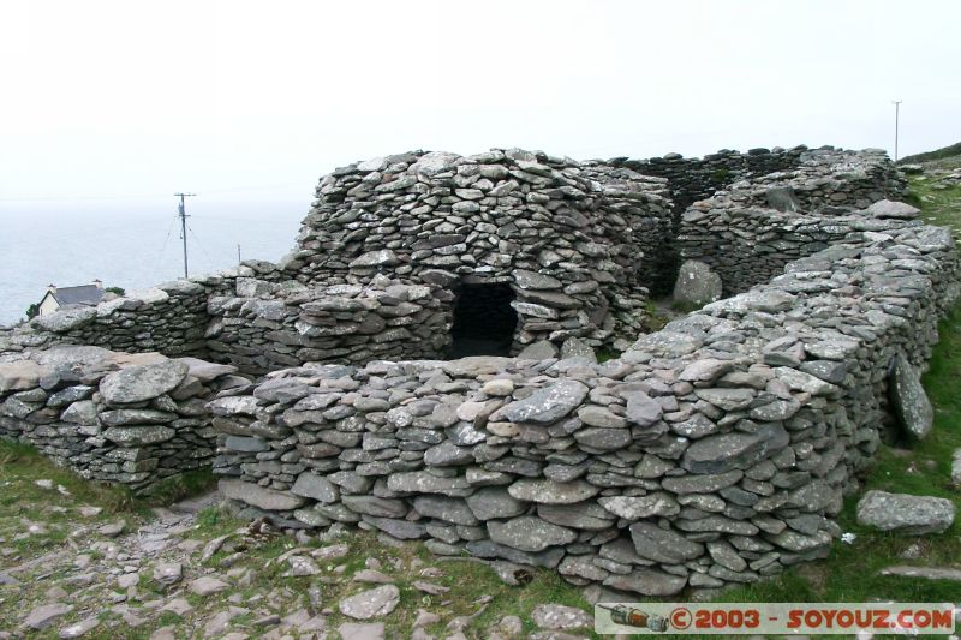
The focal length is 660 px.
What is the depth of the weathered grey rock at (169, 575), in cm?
655.5
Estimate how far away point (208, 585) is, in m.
6.340
